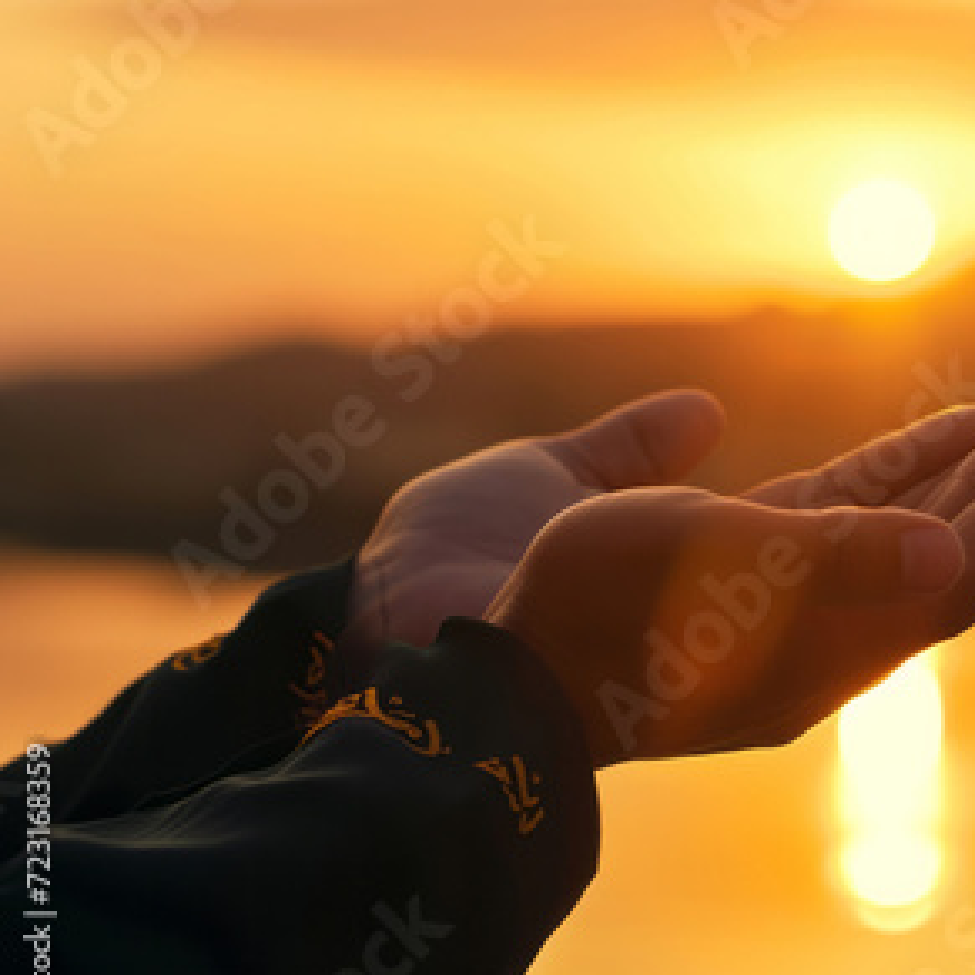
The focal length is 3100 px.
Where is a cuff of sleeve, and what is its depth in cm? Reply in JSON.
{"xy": [517, 742], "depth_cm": 89.1}
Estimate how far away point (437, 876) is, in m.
0.849
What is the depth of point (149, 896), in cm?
79.2
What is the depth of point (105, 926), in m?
0.787
